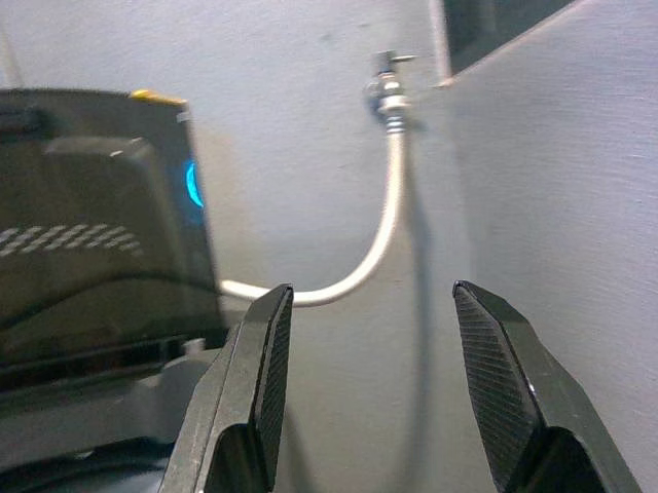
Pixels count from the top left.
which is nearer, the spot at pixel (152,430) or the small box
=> I don't see the small box anywhere in the frame.
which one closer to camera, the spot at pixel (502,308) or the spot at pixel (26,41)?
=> Between the spot at pixel (502,308) and the spot at pixel (26,41), the one that comes first in depth is the spot at pixel (502,308).
